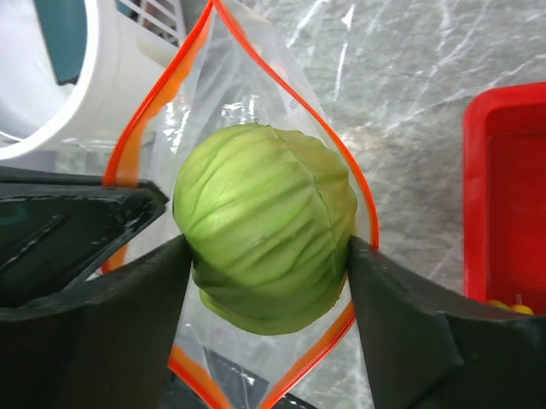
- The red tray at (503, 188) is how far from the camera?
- 27.8 centimetres
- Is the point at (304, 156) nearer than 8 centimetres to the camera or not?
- No
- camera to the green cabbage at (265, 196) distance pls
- 12.1 centimetres
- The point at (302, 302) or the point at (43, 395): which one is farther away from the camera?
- The point at (302, 302)
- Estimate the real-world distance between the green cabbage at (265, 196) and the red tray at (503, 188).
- 24.9 centimetres
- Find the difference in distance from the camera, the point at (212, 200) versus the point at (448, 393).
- 6.1 centimetres
